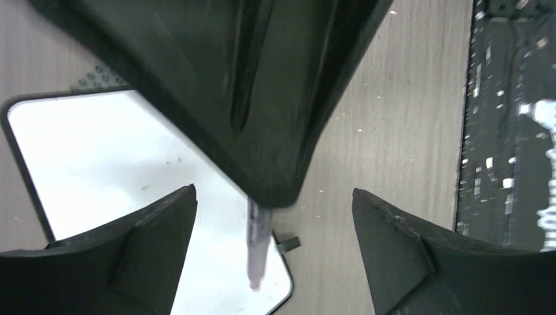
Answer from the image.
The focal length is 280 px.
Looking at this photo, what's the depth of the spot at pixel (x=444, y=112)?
36.4 cm
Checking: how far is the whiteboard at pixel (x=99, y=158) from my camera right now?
26.1 cm
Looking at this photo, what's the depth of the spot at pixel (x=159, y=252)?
10.3 cm
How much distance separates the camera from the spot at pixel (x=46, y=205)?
22.8 cm
